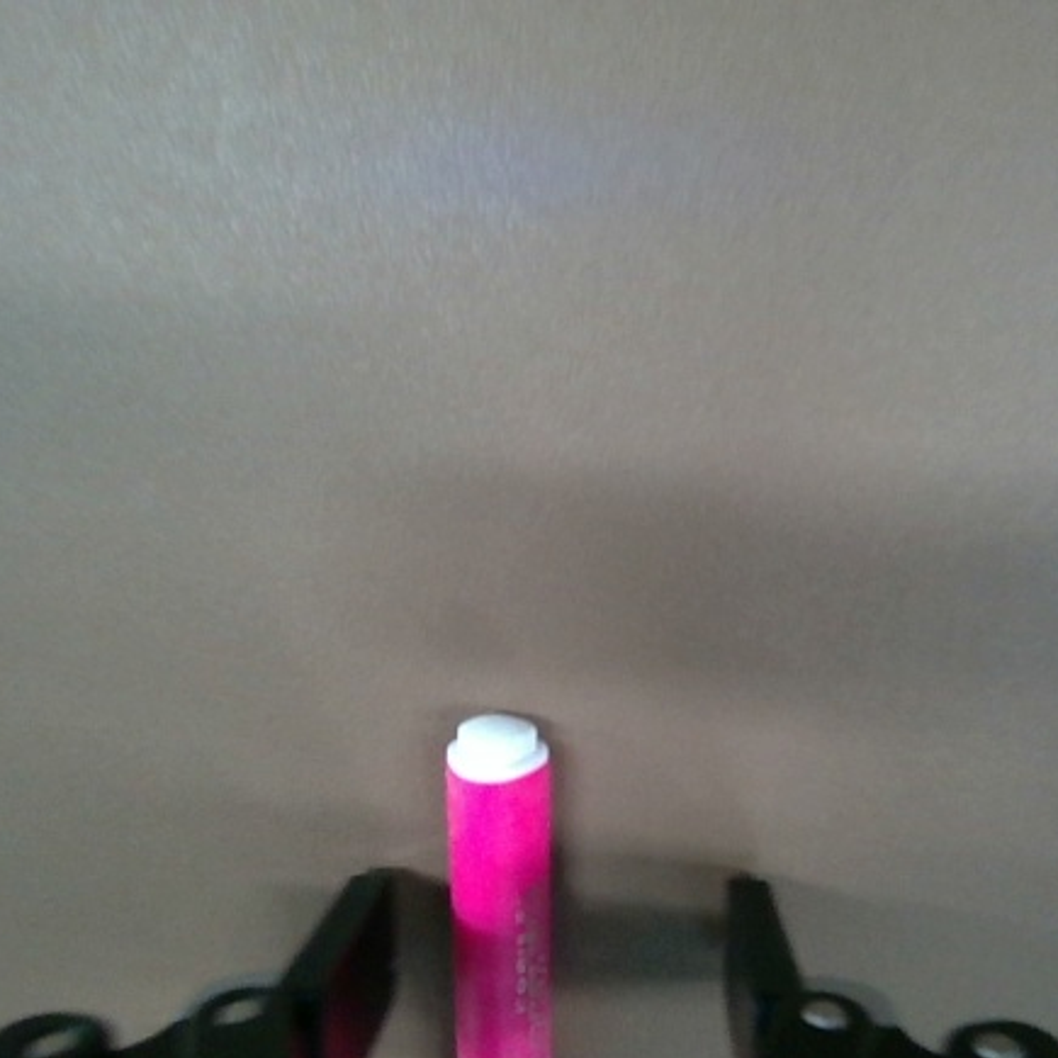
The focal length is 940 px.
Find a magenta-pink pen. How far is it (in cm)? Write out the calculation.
Location: (497, 925)
Edges: (453, 941), (553, 941)
Apparent size = 553 - 453 = 100 px
Actual size ≈ 1.6 cm
Depth = focal length * actual size / apparent size = 940 * 1.6 / 100 = 15.0 cm
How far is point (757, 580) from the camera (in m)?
0.143
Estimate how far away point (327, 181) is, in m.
0.131
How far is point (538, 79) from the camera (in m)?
0.128
